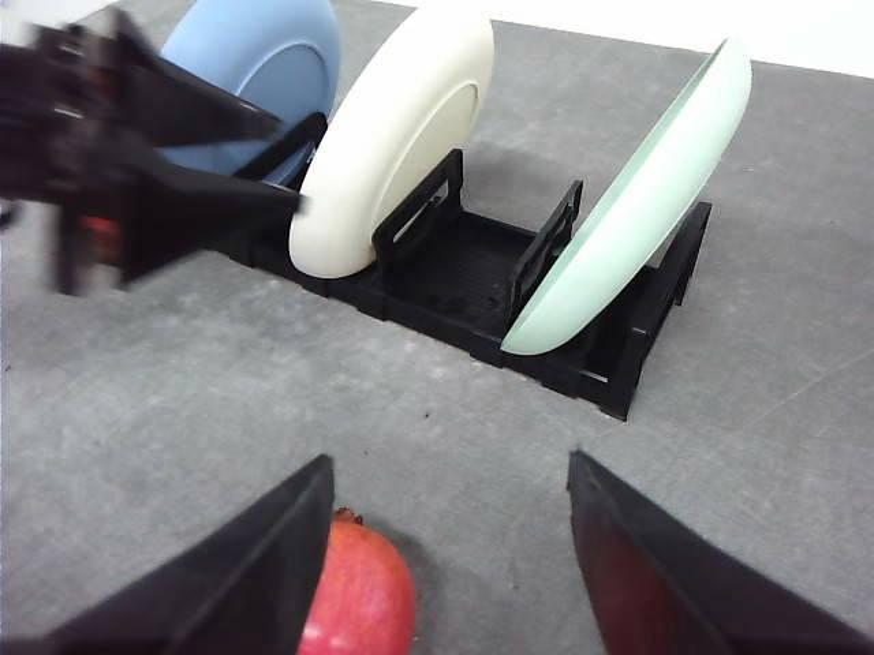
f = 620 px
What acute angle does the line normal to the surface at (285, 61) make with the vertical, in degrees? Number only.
68

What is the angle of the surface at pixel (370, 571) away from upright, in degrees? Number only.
51

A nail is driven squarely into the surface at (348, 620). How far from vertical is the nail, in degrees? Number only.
28

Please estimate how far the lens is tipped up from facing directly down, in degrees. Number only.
42

